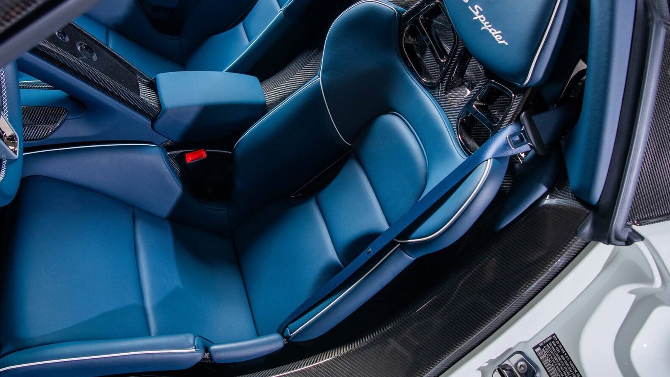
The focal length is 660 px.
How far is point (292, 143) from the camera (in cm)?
127.8
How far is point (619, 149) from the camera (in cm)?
84.1
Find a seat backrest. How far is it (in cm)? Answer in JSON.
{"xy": [389, 133], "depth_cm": 114.7}
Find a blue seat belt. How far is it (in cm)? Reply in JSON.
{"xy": [485, 153], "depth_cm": 91.1}
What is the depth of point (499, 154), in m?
0.902
